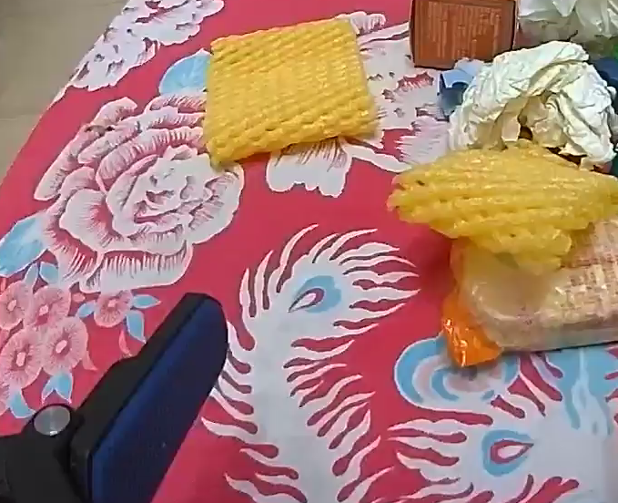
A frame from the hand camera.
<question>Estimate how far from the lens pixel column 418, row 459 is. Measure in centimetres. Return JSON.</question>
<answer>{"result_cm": 15.7}</answer>
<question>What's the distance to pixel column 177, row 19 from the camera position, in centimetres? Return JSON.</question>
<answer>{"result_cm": 32.7}</answer>
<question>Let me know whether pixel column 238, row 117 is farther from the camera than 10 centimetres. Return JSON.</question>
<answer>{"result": true}</answer>
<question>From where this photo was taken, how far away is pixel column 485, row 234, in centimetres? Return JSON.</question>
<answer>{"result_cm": 14.9}</answer>
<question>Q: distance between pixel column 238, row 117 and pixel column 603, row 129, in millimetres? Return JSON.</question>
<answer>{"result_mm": 150}</answer>
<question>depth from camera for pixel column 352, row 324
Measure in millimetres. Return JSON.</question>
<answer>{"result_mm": 188}</answer>
